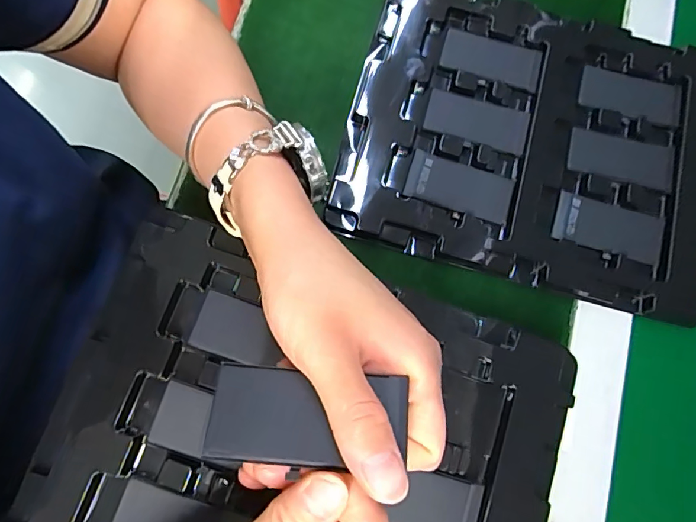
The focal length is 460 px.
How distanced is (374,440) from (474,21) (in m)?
0.333

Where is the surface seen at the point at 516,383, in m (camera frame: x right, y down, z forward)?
(0.098, 0.071, 0.263)

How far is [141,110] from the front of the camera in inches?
11.74

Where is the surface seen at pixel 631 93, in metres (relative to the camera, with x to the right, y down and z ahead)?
(0.218, -0.128, 0.350)

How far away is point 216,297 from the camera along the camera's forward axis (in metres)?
0.274

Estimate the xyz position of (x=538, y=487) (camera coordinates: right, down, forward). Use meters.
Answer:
(0.106, 0.126, 0.253)

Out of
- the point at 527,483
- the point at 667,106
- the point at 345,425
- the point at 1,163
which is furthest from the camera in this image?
the point at 667,106

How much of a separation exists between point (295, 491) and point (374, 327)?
6.8cm

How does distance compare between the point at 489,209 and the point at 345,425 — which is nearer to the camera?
the point at 345,425

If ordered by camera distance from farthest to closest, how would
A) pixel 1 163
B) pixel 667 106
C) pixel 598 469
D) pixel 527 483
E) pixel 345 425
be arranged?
pixel 667 106 > pixel 598 469 > pixel 527 483 > pixel 1 163 > pixel 345 425

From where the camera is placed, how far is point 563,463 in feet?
0.985

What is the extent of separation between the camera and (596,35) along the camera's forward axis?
13.85 inches

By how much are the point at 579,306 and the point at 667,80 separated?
0.642 ft

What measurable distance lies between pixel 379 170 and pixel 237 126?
10.9cm

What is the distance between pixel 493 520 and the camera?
0.251m

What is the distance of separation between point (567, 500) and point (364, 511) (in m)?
0.196

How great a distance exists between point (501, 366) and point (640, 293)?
5.02 inches

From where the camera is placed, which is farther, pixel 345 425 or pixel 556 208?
pixel 556 208

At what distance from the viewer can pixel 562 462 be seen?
30.0cm

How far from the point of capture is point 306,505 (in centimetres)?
16.7

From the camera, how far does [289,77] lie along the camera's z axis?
0.354m

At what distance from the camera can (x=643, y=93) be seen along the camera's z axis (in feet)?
1.151
